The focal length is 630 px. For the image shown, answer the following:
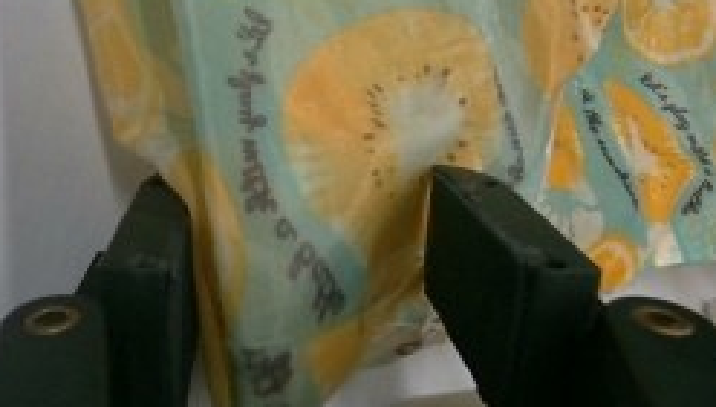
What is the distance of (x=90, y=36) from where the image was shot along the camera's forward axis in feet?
0.362

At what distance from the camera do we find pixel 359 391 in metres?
0.133

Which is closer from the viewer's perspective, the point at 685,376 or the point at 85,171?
the point at 685,376

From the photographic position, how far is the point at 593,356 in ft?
0.243

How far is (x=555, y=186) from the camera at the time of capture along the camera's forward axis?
15.7cm

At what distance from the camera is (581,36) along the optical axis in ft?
0.473

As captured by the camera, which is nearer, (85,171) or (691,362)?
(691,362)

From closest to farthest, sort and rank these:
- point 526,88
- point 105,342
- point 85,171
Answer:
point 105,342
point 85,171
point 526,88

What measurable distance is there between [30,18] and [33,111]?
1.8 cm

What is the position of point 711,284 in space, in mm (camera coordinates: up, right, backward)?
(-30, 130, -257)

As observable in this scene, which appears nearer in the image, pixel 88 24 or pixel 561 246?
pixel 561 246

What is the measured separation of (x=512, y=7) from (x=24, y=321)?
0.109 metres

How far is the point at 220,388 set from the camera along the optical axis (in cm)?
7.6

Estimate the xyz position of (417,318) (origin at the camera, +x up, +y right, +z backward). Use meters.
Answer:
(-0.018, 0.009, -0.104)

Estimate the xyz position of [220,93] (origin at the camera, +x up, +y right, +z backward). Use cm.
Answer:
(1.7, -2.1, -9.4)

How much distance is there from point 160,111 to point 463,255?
4.7cm

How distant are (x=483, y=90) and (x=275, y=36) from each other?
4.2cm

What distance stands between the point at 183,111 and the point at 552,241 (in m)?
0.051

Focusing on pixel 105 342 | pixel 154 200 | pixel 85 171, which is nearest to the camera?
pixel 105 342

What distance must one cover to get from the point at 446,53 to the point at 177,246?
0.068m

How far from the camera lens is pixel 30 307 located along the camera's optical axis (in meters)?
0.064

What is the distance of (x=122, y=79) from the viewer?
0.106m

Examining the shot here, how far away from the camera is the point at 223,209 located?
81 millimetres
